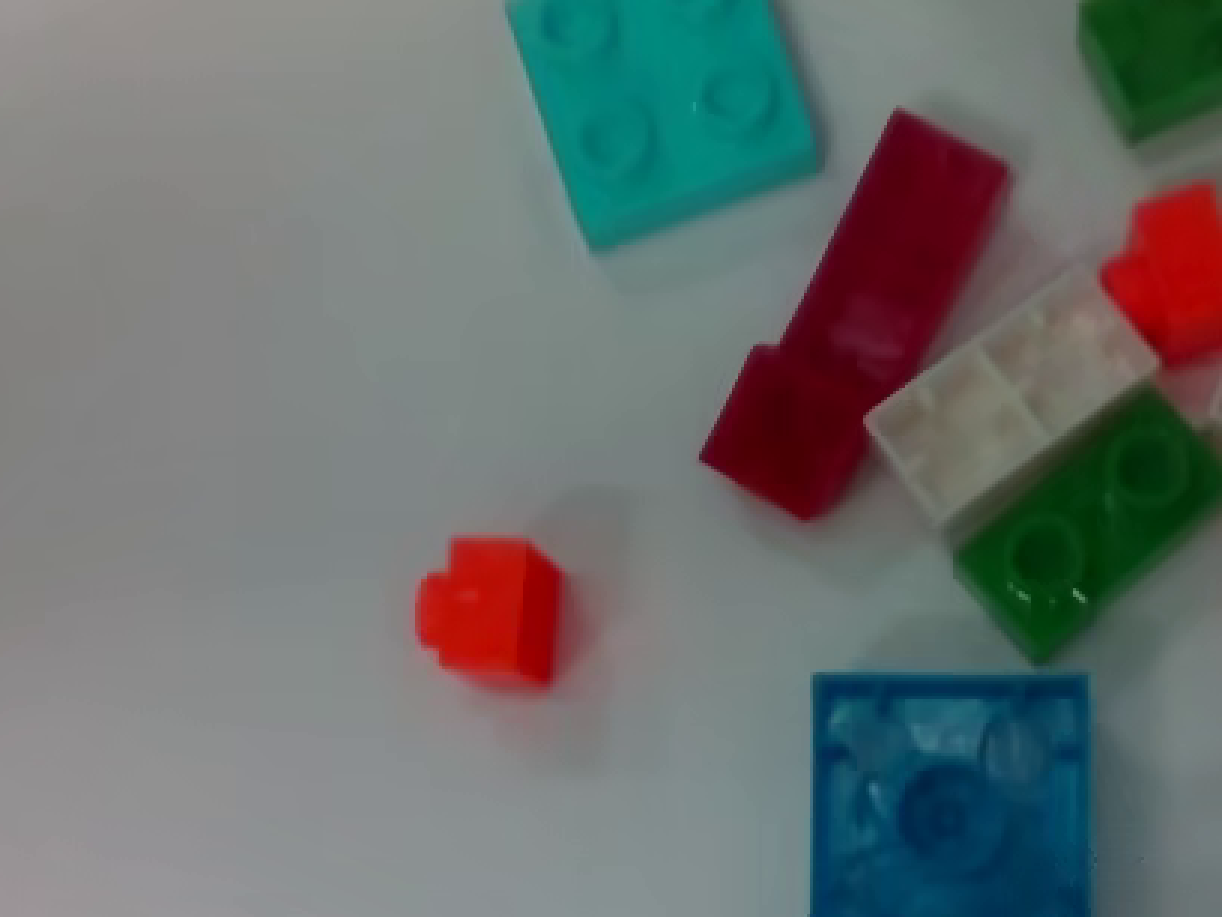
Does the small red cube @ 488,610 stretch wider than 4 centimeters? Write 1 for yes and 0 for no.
0
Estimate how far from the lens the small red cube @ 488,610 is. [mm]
about 207 millimeters
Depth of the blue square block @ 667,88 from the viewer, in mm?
about 222 millimeters
